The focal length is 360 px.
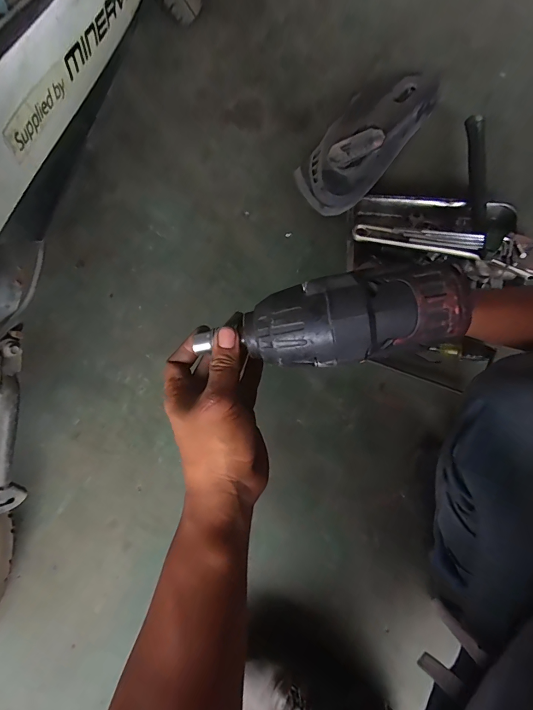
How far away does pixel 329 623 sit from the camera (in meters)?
0.595

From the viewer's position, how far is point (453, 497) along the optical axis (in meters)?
0.372

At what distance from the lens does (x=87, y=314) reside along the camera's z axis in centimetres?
73.6

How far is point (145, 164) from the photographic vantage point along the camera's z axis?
812mm

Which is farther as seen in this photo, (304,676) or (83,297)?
(83,297)

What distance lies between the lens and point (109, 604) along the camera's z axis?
2.039ft

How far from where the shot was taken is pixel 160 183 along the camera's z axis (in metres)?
0.802

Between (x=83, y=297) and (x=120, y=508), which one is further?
(x=83, y=297)

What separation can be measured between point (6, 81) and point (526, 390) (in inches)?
21.90

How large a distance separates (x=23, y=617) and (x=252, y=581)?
37.6 centimetres

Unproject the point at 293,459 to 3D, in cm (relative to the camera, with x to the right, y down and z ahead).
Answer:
(4.9, 19.2, 66.1)

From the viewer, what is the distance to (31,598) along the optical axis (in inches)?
23.67

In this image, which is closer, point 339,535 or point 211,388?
point 211,388

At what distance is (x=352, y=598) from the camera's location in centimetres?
60.8

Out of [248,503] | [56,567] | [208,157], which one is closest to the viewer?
[248,503]

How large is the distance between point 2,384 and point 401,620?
2.317ft

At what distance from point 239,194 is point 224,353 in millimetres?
616

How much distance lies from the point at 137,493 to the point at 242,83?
98.7 centimetres

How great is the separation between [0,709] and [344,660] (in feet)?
1.776

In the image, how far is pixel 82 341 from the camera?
2.368ft

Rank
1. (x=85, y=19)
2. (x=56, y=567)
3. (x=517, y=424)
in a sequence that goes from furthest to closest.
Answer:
(x=56, y=567)
(x=85, y=19)
(x=517, y=424)

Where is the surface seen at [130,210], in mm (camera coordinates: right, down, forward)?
(-298, -316, 791)

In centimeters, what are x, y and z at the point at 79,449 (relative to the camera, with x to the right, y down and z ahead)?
(-34.3, 17.3, 66.1)
